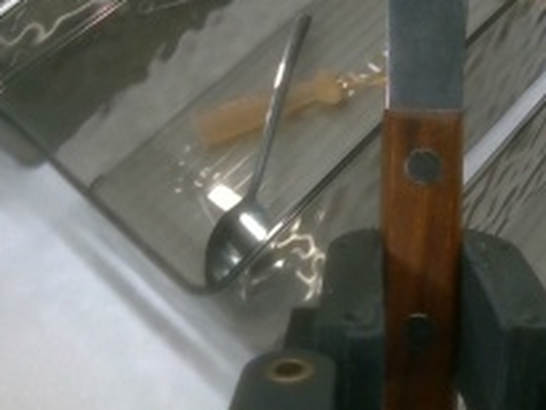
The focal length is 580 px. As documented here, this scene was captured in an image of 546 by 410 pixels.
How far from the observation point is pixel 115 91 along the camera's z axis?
313 millimetres

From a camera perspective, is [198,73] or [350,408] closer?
[350,408]

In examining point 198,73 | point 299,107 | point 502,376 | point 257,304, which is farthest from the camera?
point 198,73

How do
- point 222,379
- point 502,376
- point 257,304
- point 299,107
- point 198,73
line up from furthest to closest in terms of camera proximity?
point 198,73 > point 299,107 > point 222,379 > point 257,304 > point 502,376

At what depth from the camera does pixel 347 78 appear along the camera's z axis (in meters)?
0.33

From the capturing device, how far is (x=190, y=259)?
0.29 metres

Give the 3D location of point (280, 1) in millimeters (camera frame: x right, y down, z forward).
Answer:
(7, -122, 357)

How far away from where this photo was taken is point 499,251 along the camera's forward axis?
8.1 cm

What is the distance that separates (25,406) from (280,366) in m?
0.25

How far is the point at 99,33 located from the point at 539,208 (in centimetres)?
22.2

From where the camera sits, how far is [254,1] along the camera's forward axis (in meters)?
0.34

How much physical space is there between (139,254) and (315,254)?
11.4 cm

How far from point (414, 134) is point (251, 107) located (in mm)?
243

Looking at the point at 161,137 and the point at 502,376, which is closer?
the point at 502,376

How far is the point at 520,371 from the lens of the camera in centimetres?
6.4

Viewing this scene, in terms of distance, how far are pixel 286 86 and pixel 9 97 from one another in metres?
0.13

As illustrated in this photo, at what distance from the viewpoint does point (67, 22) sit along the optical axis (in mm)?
324

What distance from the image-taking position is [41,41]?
319 millimetres

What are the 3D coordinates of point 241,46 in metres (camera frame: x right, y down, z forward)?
(-0.017, -0.093, 0.354)

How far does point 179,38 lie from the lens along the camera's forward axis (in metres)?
0.32

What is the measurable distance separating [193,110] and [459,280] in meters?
0.28

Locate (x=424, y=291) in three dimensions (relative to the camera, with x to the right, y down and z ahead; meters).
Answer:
(0.022, 0.013, 0.081)

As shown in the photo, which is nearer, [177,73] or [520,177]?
[520,177]
